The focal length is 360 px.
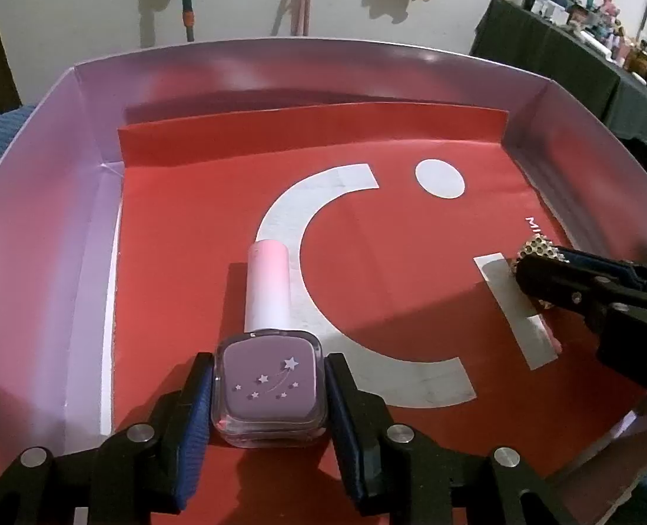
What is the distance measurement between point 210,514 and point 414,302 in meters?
0.117

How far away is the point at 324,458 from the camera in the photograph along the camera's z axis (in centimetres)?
11.0

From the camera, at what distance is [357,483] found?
2.72 inches

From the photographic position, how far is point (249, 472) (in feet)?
0.338

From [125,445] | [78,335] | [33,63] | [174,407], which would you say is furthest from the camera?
[33,63]

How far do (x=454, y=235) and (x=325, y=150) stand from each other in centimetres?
8.8

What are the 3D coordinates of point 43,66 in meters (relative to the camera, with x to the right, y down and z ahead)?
(-0.961, -0.728, 0.868)

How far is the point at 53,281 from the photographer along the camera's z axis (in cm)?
11.1

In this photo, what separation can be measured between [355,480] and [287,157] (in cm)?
16.9

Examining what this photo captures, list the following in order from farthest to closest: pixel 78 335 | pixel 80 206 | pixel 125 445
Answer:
pixel 80 206 → pixel 78 335 → pixel 125 445

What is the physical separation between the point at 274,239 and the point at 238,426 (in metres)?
0.090

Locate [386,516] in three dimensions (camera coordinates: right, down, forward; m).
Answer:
(0.025, 0.084, 0.099)

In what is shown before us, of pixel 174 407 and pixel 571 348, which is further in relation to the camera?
pixel 571 348

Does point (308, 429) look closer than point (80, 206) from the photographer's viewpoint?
Yes

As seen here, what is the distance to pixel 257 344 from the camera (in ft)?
0.366

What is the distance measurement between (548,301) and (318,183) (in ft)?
0.428

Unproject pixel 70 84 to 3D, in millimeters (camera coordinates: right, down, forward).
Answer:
(-117, -88, 127)

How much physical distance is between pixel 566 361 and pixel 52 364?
8.82 inches

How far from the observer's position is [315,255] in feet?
0.533

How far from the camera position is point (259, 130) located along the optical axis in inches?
7.42

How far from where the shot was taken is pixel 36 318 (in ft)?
0.312

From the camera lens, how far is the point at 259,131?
0.620 ft

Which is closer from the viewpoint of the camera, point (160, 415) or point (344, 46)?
point (160, 415)
